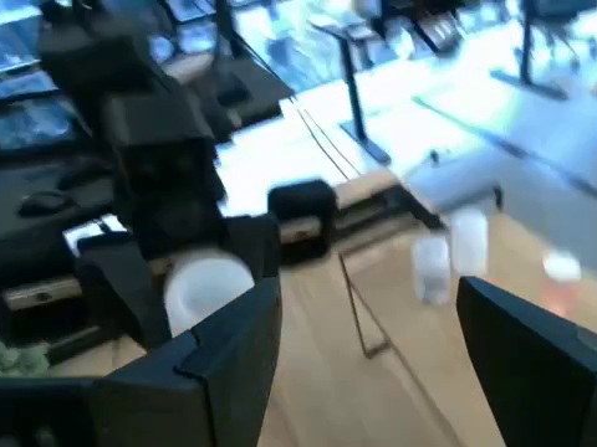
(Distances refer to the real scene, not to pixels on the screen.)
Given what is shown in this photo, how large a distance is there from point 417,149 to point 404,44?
161.9cm

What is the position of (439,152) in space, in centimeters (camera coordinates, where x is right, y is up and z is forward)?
(89.0, 45.0, 245.0)

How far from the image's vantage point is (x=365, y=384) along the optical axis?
19.16 inches

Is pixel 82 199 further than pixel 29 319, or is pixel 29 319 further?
pixel 82 199

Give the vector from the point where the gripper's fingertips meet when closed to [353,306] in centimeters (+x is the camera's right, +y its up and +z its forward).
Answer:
(6.1, -10.3, 48.0)

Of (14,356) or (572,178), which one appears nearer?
(14,356)

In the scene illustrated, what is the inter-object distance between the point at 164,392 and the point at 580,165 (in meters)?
2.492

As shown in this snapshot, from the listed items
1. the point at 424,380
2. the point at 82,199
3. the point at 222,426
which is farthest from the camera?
the point at 82,199

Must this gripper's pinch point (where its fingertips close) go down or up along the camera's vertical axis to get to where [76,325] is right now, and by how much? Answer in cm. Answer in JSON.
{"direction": "down", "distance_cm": 3.7}

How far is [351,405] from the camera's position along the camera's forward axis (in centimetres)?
47.0

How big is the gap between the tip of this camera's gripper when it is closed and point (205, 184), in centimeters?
15.2

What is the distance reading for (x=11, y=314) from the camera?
0.211m

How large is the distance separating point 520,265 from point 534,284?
0.091 ft

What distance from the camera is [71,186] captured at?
988mm

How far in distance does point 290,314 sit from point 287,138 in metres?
2.552

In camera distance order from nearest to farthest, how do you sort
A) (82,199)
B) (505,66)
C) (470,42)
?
1. (82,199)
2. (505,66)
3. (470,42)

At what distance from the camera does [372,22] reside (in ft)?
7.175

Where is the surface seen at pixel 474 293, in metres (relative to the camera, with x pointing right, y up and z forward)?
(0.042, -0.017, 0.092)

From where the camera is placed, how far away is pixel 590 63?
286.3cm

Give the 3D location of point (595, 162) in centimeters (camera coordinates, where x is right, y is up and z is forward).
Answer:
(158.9, 33.1, 199.1)

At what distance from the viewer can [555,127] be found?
233.7 centimetres

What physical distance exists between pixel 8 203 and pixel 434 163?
2.061 meters

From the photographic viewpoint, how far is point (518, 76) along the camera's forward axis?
2.988 meters

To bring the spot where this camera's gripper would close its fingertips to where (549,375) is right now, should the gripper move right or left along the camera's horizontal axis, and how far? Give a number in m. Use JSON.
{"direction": "right", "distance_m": 0.021}

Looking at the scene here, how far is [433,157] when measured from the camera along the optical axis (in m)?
2.441

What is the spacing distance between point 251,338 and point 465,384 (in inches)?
11.28

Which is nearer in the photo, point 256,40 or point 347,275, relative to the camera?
point 347,275
